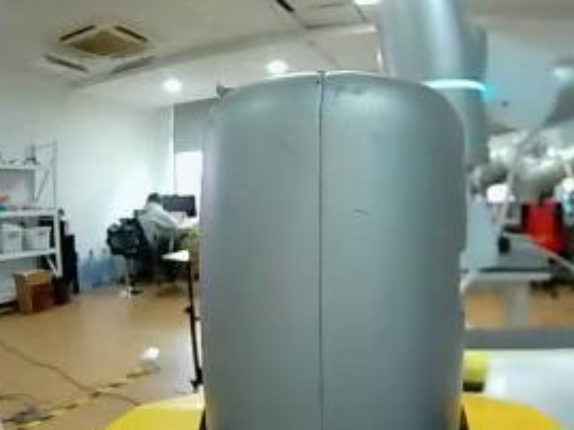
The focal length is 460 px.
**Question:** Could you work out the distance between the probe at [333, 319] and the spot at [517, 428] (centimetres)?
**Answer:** 4.8 centimetres

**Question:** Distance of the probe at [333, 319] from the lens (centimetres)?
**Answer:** 7.1 centimetres

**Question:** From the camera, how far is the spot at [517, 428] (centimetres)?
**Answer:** 7.7 centimetres

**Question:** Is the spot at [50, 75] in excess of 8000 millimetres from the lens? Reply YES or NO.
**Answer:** NO

